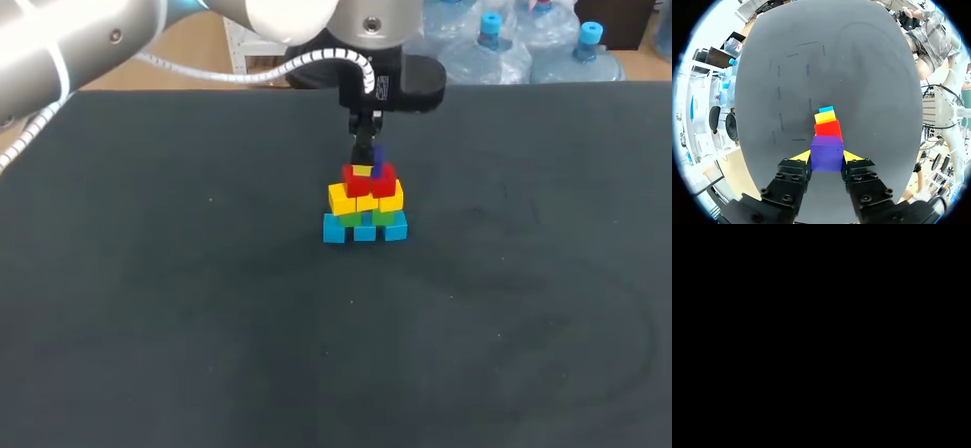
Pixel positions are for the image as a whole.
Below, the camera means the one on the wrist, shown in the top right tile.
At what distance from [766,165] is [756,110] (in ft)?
0.602

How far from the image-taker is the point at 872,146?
0.232 m

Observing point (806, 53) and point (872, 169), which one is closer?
point (872, 169)

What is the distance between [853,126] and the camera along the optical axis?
233 mm

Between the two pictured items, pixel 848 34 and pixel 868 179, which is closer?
pixel 868 179

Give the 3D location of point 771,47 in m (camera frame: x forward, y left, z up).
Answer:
(0.234, 0.181, 0.222)

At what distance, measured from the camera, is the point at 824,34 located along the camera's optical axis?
0.225m

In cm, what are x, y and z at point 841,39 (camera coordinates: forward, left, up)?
(22.4, -4.4, 22.0)

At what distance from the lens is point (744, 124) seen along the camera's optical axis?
24.7 centimetres

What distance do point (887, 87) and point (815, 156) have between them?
250 millimetres

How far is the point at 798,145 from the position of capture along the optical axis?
9.50 inches

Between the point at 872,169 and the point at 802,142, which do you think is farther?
the point at 802,142

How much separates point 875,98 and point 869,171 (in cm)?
20.0

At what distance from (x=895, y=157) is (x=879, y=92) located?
211mm

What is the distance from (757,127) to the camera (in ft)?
0.804

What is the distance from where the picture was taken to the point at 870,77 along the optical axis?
0.739 feet

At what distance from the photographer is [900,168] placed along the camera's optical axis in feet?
0.757

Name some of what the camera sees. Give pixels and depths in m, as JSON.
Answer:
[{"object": "purple cube", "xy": [826, 153], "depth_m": 0.096}, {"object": "red cube", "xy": [828, 128], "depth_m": 0.139}]
